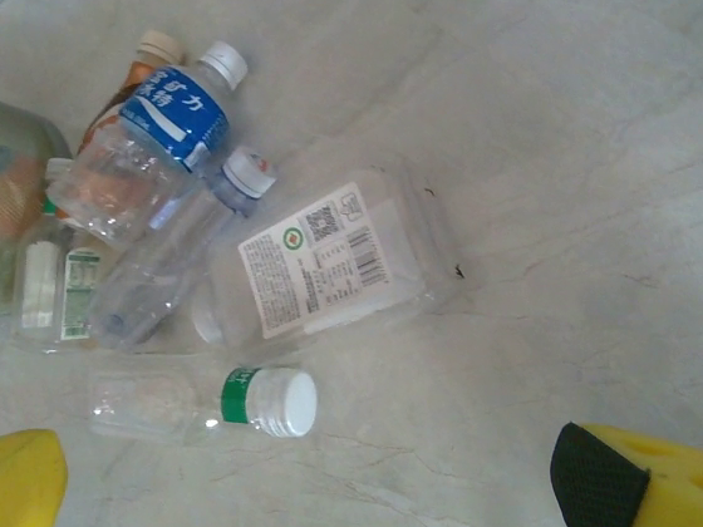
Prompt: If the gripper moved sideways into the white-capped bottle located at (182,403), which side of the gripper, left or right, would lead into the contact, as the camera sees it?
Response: Left.

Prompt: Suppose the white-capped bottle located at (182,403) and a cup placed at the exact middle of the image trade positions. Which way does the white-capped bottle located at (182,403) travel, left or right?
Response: Right.

